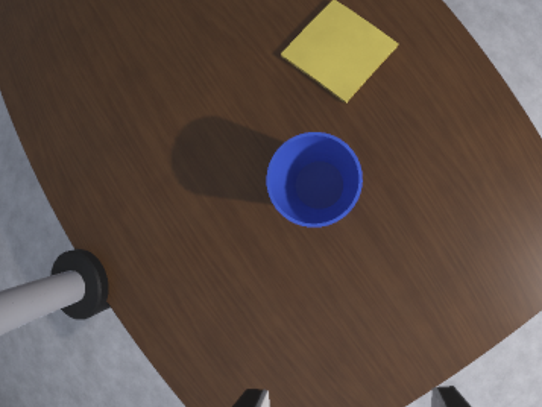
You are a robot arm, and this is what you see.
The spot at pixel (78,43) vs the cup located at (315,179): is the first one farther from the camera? yes
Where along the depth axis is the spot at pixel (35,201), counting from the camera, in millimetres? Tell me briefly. The spot at pixel (35,201) is at a depth of 1269 mm.
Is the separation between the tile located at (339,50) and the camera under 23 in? yes
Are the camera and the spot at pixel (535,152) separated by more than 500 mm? no
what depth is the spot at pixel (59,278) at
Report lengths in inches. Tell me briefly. Along the camera's viewing axis, the spot at pixel (59,278) is 16.2 in out.
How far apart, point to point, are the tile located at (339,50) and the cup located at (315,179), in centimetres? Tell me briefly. Going straight from the tile located at (339,50) to the cup located at (315,179) covers 14.9 cm.
